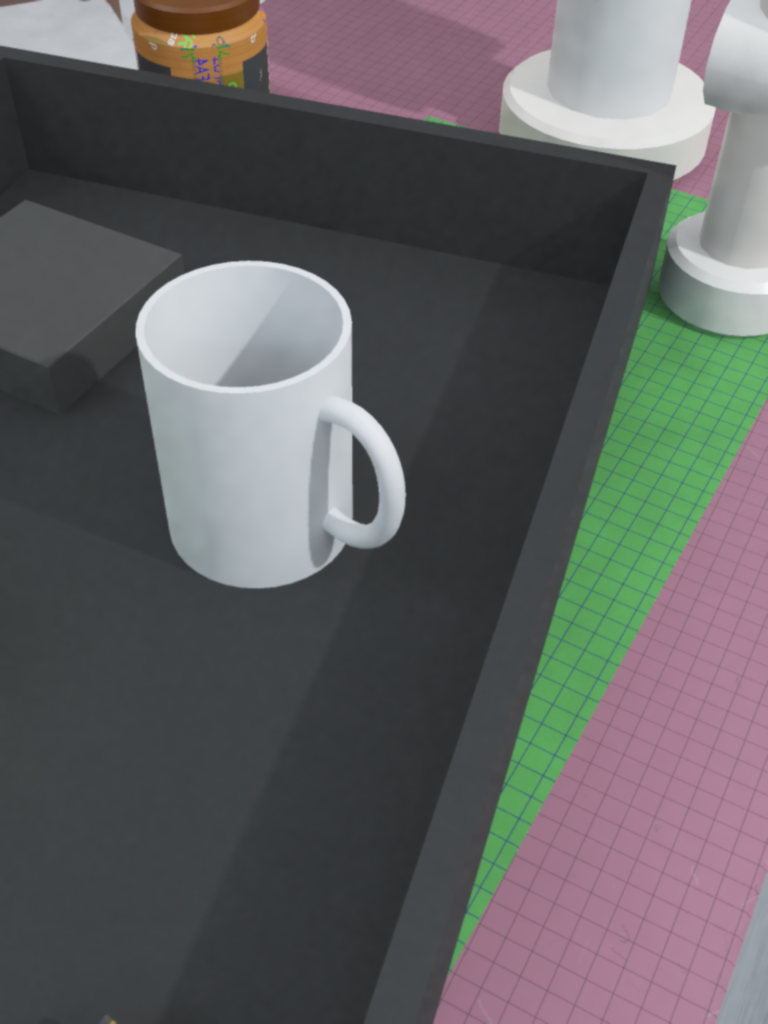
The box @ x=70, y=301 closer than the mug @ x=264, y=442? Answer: No.
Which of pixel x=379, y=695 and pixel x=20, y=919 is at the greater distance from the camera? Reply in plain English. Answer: My answer is pixel x=379, y=695.
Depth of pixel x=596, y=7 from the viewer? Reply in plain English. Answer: About 67.6 centimetres.
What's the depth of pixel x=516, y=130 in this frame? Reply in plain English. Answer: 73.4 centimetres, roughly.
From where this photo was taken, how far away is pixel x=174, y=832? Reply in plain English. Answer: I'd say 42.0 centimetres.
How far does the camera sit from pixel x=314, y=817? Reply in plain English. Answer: Close to 42.5 centimetres.
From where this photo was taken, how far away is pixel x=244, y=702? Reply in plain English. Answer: 45.8 centimetres, roughly.
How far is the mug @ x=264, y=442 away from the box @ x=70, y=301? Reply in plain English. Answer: Somewhere around 20.0 centimetres.
